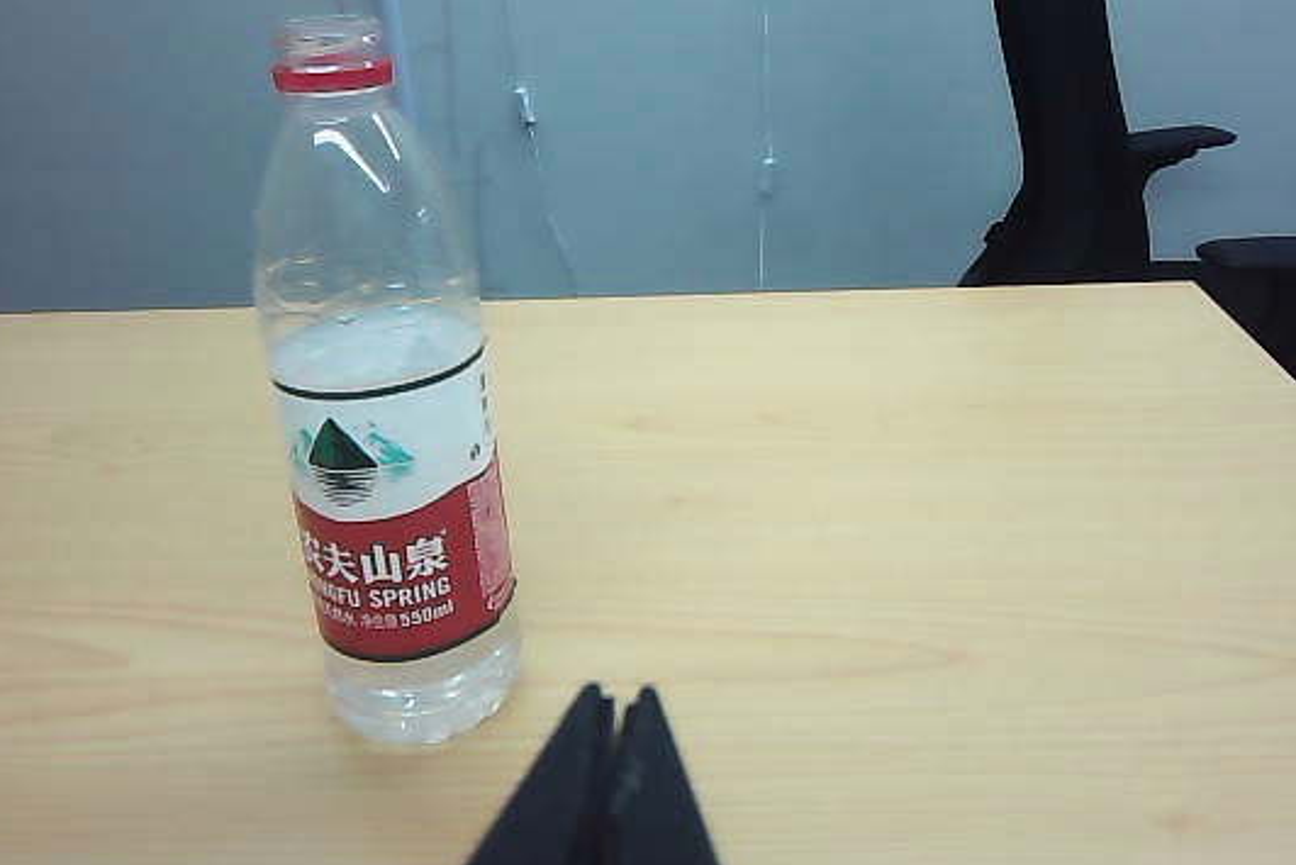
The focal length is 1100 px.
The estimate for the length of the bottle @ [386, 408] is 224mm.
Measured across, the bottle @ [386, 408] comes to 60mm.
In the real scene, the black office chair @ [1104, 115] and the bottle @ [386, 408] are separated by 1054mm, point to point.
